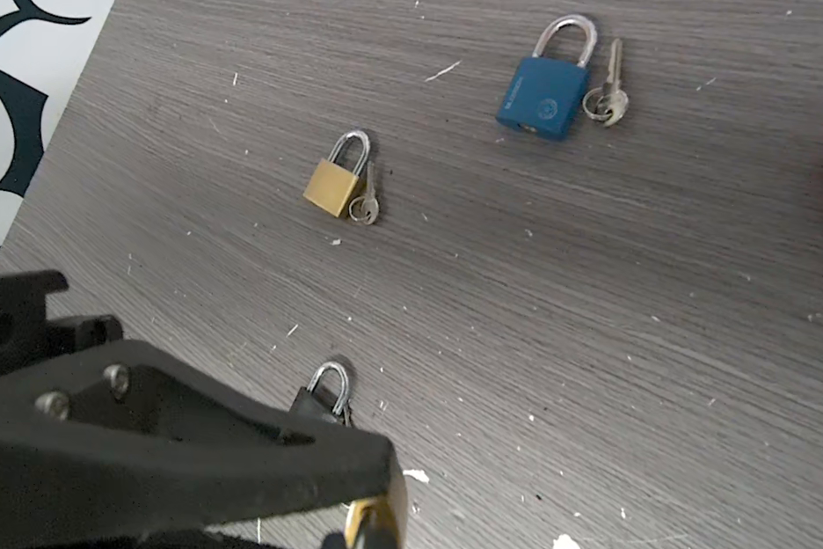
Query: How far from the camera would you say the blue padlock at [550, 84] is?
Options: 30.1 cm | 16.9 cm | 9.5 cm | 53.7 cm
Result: 30.1 cm
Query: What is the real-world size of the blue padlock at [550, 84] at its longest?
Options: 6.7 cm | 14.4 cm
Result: 6.7 cm
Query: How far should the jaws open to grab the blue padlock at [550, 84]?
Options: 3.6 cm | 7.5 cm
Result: 3.6 cm
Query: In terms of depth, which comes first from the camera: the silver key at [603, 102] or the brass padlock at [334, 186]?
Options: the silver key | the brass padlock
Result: the silver key
